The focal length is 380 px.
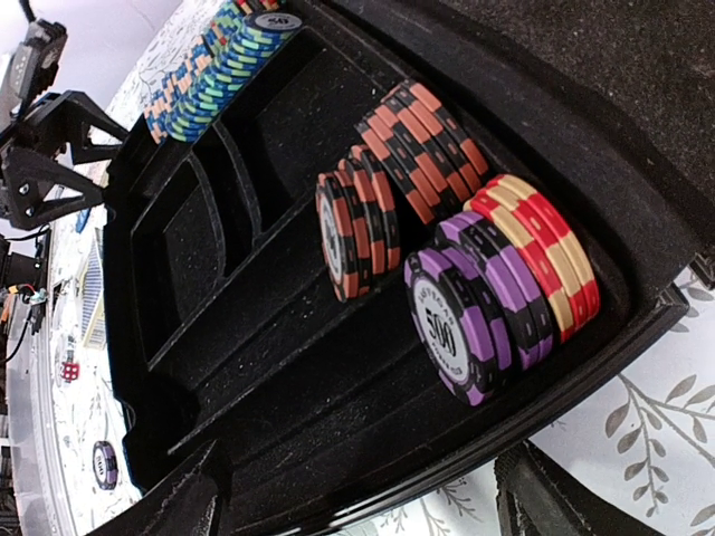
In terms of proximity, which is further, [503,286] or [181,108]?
[181,108]

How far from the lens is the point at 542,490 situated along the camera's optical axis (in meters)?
0.07

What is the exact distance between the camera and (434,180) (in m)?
0.09

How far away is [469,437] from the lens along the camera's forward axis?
7.5 centimetres

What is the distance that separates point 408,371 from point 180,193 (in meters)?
0.17

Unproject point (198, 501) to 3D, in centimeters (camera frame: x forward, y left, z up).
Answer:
(7.1, 3.7, -5.4)

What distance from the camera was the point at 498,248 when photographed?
0.07 metres

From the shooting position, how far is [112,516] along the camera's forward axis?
210 mm

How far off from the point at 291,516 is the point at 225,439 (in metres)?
0.06

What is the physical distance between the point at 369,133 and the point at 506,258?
47mm

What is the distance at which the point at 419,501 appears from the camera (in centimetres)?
10.5

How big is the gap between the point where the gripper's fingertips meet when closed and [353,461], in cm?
1.7

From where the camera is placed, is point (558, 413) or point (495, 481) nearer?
point (558, 413)

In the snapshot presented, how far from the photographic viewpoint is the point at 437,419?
0.319 ft

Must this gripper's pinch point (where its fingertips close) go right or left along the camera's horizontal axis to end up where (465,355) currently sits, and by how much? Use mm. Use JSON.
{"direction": "right", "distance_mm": 21}

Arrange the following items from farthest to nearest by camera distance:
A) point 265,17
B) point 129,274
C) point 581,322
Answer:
point 129,274, point 265,17, point 581,322

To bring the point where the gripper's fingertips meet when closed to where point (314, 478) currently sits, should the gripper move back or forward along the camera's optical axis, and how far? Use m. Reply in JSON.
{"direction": "forward", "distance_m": 0.019}

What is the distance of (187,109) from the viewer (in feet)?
0.62

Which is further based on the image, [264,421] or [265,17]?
[265,17]

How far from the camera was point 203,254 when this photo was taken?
0.18 m

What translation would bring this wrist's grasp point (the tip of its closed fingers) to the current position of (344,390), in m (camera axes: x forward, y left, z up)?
(0.027, 0.006, 0.012)

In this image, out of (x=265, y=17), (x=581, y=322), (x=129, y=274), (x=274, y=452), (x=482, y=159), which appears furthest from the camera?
(x=129, y=274)

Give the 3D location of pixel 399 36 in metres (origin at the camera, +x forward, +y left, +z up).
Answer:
(0.109, -0.013, 0.075)

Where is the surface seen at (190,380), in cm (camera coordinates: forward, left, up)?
(16.4, 8.0, -5.4)

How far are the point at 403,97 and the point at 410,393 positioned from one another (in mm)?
82

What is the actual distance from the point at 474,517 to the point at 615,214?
93 millimetres
